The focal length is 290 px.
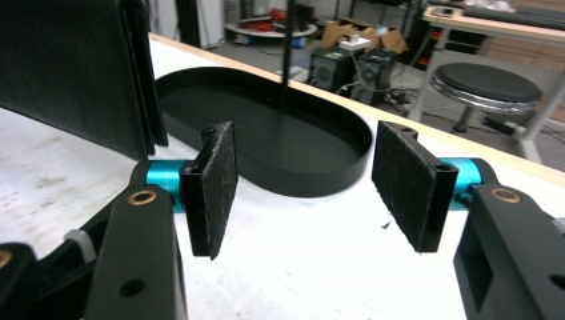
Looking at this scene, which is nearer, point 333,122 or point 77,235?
point 77,235

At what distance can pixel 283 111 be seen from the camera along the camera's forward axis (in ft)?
1.297

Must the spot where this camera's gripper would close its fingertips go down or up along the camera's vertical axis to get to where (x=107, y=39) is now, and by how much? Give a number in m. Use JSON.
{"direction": "up", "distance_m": 0.063}

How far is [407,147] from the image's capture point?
0.296ft

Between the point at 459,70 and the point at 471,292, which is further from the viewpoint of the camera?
the point at 459,70

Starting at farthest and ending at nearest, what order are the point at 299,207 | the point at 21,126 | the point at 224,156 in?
the point at 21,126 > the point at 299,207 > the point at 224,156

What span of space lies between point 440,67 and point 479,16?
422mm

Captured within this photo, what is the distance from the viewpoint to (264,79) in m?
0.410

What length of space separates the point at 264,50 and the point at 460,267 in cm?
283.0

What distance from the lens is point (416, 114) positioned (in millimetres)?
1714

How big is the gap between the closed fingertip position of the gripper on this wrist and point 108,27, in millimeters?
112

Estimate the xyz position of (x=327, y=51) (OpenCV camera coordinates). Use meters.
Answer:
(0.252, -0.609, 1.628)

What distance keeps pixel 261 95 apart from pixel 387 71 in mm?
1501

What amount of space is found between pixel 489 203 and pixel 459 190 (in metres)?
0.015

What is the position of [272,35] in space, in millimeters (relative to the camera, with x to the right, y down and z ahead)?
(-91, -1148, 2673)

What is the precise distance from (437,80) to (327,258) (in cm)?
93.3

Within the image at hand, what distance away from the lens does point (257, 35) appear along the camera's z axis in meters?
2.710

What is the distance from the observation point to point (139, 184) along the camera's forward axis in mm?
81

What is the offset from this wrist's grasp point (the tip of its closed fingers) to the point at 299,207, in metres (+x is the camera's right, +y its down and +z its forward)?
(0.006, 0.036, 0.145)

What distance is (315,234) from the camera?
235 millimetres

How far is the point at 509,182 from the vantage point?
0.309 meters

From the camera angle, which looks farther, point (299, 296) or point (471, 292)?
point (299, 296)

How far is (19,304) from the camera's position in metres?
0.051

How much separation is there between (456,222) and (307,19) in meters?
3.222

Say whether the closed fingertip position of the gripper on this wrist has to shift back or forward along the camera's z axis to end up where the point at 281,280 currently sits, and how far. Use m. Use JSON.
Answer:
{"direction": "forward", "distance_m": 0.089}

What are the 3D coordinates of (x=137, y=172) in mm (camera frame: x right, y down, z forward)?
(-43, 4, 86)

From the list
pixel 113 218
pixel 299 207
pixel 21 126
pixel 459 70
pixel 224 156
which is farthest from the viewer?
pixel 459 70
